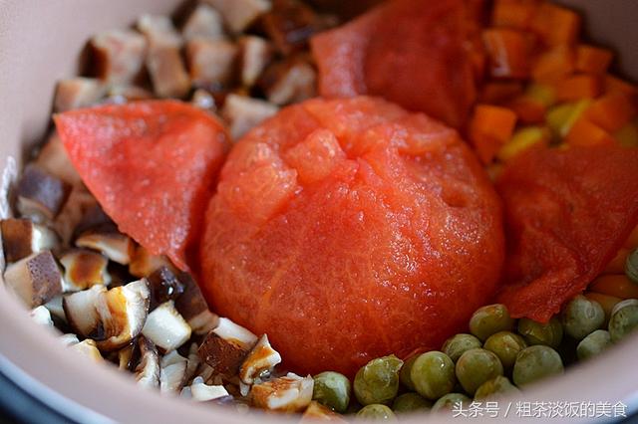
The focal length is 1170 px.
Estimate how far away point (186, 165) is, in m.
0.254
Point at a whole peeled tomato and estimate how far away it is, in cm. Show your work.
Location: (350, 234)
Edges: (200, 246), (499, 222)
Size in the image = sqrt((499 - 200)**2 + (246 - 222)**2) = 300 px
Real size ~ 6.1 cm
Depth = focal length * real size / size in the image = 1170 * 6.1 / 300 = 23.8 cm
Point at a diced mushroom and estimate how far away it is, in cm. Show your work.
Location: (164, 57)
Edges: (152, 15), (175, 97)
Size in the image = sqrt((175 - 152)**2 + (97 - 15)**2) = 85 px
Real size ~ 2.1 cm
Depth = focal length * real size / size in the image = 1170 * 2.1 / 85 = 28.9 cm
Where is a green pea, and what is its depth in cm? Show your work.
Location: (378, 380)
Edges: (361, 403), (397, 357)
Size in the image = sqrt((397 - 361)**2 + (403 - 357)**2) = 58 px
Real size ~ 1.1 cm
Depth = focal length * real size / size in the image = 1170 * 1.1 / 58 = 22.2 cm
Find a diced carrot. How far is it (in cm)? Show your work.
Location: (490, 129)
Edges: (480, 159), (498, 106)
Size in the image = sqrt((498 - 480)**2 + (159 - 106)**2) = 56 px
Real size ~ 1.3 cm
Depth = focal length * real size / size in the image = 1170 * 1.3 / 56 = 27.2 cm
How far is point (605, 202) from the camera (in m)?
0.236
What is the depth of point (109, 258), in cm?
24.4
